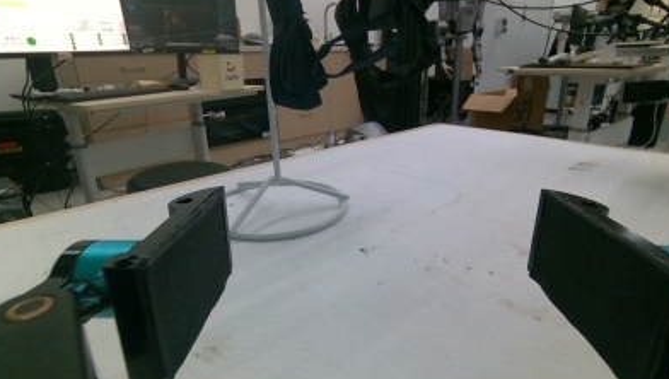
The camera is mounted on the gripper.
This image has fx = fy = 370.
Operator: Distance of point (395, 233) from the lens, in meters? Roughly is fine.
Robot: ~0.30 meters
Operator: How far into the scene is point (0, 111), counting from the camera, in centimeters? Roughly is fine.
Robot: ~221 centimeters
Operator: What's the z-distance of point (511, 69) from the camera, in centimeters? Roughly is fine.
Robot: ~204 centimeters
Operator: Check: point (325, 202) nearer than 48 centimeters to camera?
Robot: Yes
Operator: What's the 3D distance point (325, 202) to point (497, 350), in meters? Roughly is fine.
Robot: ~0.22 meters
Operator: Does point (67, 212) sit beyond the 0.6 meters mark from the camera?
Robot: No
